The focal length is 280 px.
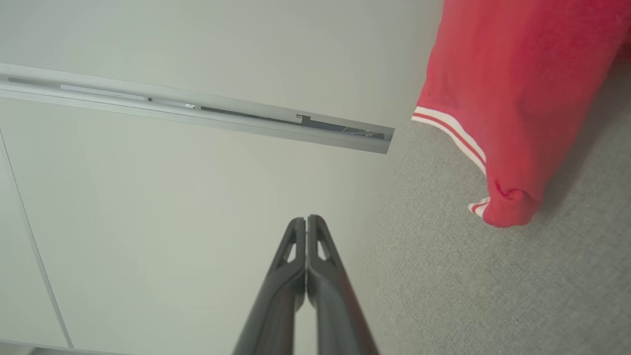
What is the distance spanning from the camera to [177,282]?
90.8 centimetres

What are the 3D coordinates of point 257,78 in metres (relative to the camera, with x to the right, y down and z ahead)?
(-0.139, -0.236, 0.689)

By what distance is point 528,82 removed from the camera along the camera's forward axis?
139 mm

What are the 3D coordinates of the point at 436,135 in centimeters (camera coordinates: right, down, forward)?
(12.2, -4.2, 29.5)

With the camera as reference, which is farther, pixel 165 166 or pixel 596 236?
pixel 165 166

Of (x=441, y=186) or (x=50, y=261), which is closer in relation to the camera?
(x=441, y=186)

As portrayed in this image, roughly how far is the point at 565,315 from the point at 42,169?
1.107 meters

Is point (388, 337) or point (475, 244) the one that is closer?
point (475, 244)

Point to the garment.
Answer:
[521,74]

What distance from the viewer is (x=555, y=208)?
159 millimetres

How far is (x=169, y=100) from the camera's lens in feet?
2.324

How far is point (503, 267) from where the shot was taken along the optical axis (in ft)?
0.601

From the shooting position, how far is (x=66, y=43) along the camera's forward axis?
2.127ft

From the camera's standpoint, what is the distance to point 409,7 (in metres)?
0.632

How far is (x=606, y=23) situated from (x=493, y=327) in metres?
0.174

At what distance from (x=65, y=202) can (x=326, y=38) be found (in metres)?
0.876

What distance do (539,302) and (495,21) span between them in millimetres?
156

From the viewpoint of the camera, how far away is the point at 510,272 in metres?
0.178
